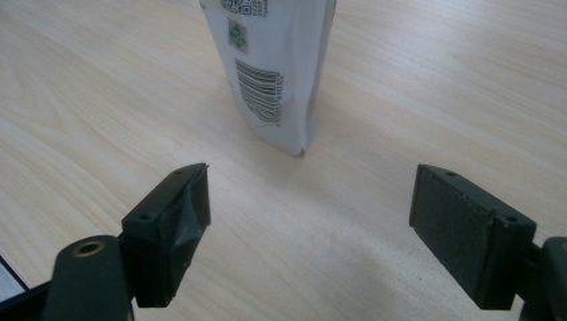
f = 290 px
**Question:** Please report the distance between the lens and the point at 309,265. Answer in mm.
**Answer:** Around 129 mm

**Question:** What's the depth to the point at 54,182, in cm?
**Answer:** Around 15.9 cm

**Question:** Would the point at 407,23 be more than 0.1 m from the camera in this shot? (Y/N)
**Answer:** Y

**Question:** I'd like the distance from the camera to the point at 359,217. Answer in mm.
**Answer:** Around 138 mm

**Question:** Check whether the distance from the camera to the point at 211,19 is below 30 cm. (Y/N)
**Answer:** Y

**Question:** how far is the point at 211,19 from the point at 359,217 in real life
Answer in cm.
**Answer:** Around 11.4 cm

